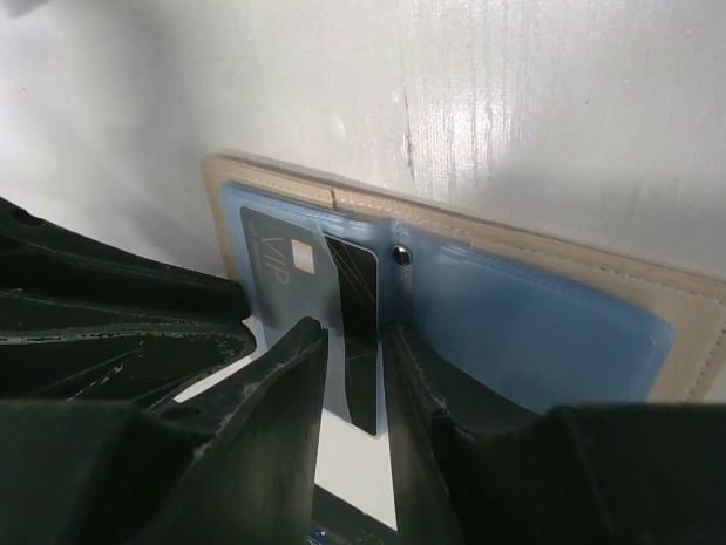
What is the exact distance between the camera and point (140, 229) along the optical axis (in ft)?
0.739

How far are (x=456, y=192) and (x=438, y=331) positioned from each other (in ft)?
0.141

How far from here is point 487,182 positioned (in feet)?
0.365

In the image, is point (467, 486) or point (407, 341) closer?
point (467, 486)

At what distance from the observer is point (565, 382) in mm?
120

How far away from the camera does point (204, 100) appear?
15.4cm

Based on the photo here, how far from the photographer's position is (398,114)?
11.6cm

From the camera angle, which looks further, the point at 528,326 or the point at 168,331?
the point at 168,331

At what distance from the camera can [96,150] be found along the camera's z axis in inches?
8.32

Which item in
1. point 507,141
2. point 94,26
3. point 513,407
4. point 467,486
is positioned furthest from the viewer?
point 94,26

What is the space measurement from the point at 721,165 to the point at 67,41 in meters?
0.223

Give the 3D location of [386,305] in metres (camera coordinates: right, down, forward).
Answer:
(0.007, 0.010, 0.142)

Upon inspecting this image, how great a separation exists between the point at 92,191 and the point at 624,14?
9.54 inches

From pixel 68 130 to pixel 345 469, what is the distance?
8.35 inches

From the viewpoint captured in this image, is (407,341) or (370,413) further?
(370,413)

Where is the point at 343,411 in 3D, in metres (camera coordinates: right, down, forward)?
(-0.008, 0.056, 0.184)

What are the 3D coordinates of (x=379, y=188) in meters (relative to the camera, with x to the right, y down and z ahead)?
(0.005, -0.024, 0.131)

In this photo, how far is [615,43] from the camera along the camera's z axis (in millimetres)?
84

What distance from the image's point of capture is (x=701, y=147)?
84 millimetres

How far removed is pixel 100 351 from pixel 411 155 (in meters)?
0.114

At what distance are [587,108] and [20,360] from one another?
16.6 cm

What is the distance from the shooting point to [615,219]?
9.9cm

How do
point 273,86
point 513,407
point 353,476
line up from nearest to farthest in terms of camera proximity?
point 513,407
point 273,86
point 353,476
